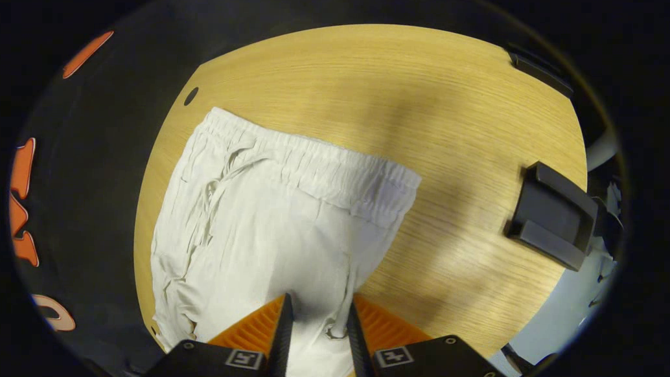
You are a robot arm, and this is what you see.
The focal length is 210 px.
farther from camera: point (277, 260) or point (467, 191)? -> point (277, 260)
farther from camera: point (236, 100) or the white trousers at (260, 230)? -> point (236, 100)
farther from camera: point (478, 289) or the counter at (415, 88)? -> the counter at (415, 88)
